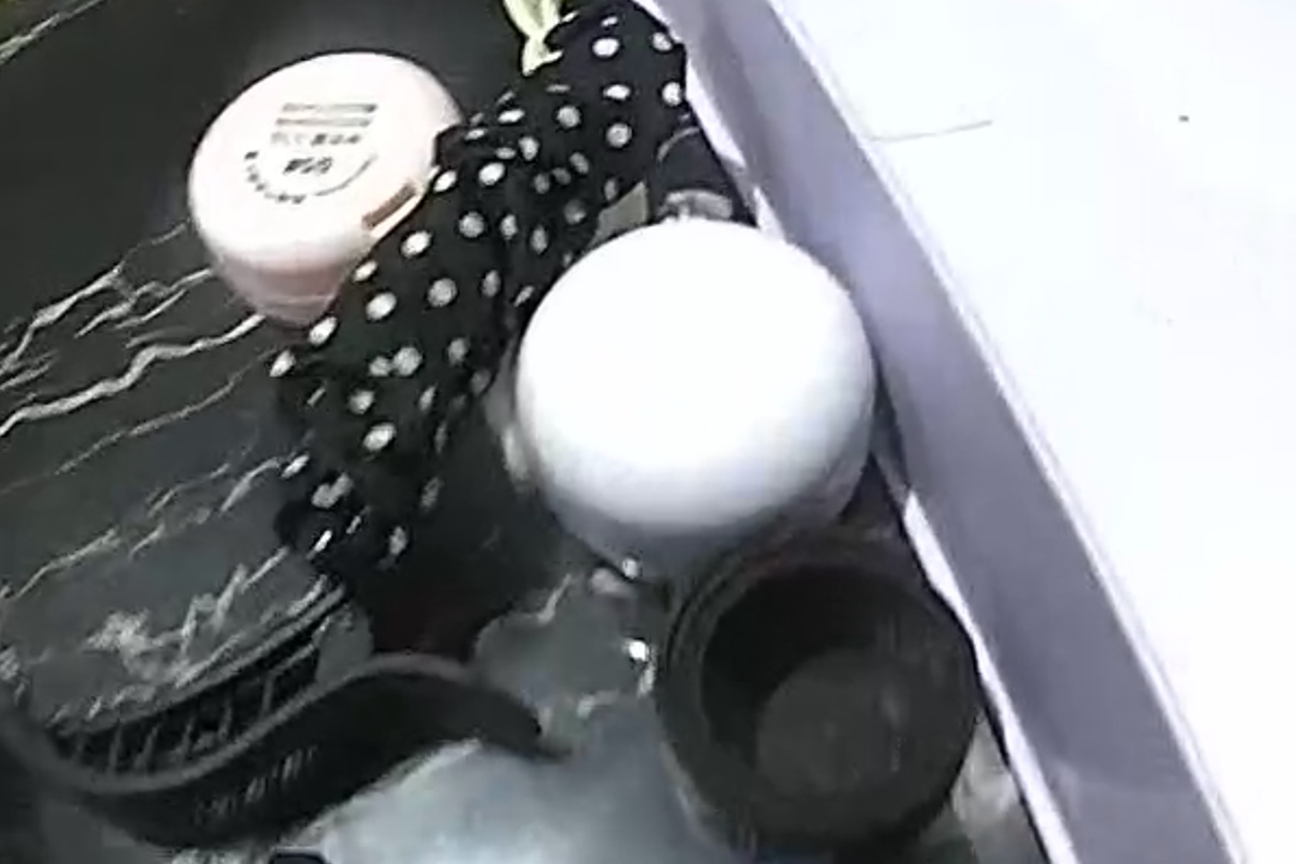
Prompt: Quick one: tapping the pink round compact seen at (319, 181) to move it nearer the white round jar seen at (689, 399). left or right side, as seen in the image?
Response: left

Prompt: To tow the black comb clip seen at (210, 725) toward the nearer side edge of the picture, do you pull it right?
Response: no

Prompt: Which of the small black cap seen at (820, 704) or the pink round compact seen at (319, 181) would come nearer the other if slid leftward in the camera's view?
Response: the small black cap

Prompt: Turn this photo 90° to the right: does the white round jar seen at (689, 399) end up below or above the black comb clip seen at (210, 725)?
Response: below

